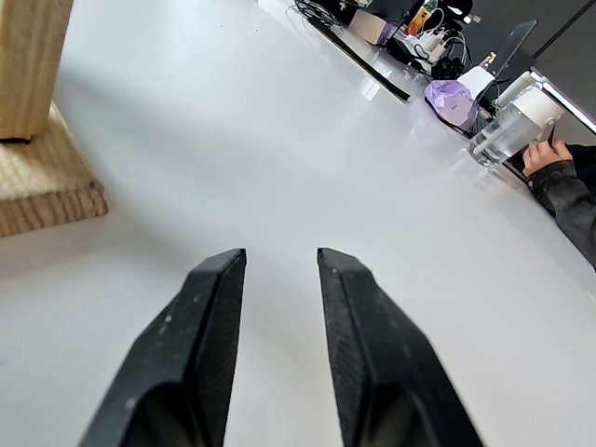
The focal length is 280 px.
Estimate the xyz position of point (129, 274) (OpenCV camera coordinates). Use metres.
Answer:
(-0.077, 0.016, 0.135)

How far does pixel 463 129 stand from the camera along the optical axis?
67.7cm

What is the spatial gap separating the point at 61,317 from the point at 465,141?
30.17 inches

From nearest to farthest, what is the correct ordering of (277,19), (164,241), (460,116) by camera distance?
(164,241), (277,19), (460,116)

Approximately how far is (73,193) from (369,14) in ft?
2.952

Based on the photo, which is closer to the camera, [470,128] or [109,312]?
[109,312]

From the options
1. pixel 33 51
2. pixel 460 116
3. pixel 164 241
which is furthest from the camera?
pixel 460 116

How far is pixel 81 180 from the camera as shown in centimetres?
12.8

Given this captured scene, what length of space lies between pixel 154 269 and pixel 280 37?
453mm

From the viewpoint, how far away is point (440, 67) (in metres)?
0.910

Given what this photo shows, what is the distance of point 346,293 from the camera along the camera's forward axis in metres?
0.067

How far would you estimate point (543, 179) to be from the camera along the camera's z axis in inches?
24.55

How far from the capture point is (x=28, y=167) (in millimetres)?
118

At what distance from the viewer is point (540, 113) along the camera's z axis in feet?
1.721

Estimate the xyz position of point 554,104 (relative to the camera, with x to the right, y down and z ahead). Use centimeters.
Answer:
(48.2, -24.8, 51.4)

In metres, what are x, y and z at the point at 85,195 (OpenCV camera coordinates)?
(-0.095, -0.020, 0.130)

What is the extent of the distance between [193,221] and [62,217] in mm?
59

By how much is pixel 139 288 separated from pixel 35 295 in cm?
3.8

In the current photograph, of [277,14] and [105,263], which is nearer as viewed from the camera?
[105,263]

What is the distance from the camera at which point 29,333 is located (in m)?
0.107

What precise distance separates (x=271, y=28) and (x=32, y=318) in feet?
1.669

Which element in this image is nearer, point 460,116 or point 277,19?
point 277,19

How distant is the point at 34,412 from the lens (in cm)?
9.5
